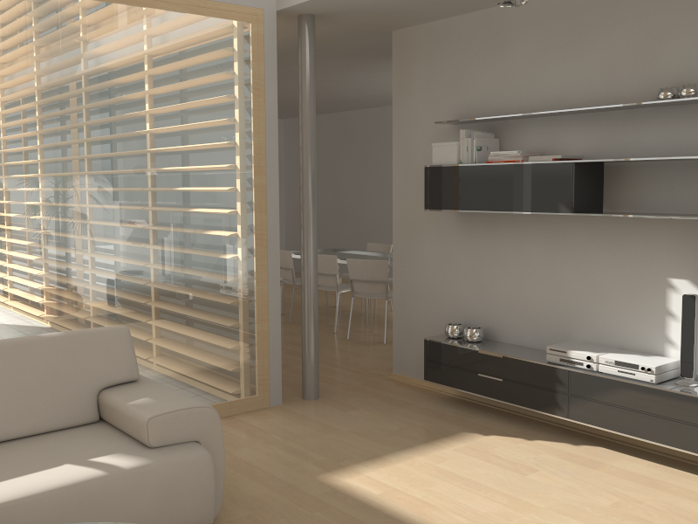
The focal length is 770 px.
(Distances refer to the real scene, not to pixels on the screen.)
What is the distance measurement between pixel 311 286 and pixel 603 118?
7.31ft

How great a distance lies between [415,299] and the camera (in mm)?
5909

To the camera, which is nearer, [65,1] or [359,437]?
[65,1]

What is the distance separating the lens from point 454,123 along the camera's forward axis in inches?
211

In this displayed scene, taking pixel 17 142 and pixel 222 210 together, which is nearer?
pixel 17 142

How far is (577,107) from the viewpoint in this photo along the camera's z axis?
470 cm

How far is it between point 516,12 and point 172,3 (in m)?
2.19

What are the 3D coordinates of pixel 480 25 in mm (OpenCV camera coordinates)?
(889, -1599, 5237)

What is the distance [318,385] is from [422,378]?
33.7 inches

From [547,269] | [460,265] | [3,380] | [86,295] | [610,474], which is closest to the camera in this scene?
[3,380]

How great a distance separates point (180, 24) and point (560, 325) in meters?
3.03

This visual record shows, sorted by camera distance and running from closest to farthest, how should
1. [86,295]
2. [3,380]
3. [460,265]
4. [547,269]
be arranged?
[3,380] → [86,295] → [547,269] → [460,265]

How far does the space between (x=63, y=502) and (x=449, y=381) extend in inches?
116

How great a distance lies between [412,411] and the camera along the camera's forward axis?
17.2 feet

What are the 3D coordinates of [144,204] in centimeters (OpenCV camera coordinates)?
(-124, -35, 468)

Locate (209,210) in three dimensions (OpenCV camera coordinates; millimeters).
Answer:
(-897, -329, 4971)

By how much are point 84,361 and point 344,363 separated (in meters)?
3.29

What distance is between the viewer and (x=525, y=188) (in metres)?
4.67

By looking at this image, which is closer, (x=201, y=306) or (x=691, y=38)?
(x=691, y=38)

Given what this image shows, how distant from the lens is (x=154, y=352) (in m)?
4.80

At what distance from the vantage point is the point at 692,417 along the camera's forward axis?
13.0ft

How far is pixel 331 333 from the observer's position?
8042 millimetres

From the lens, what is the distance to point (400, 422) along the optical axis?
5029 mm
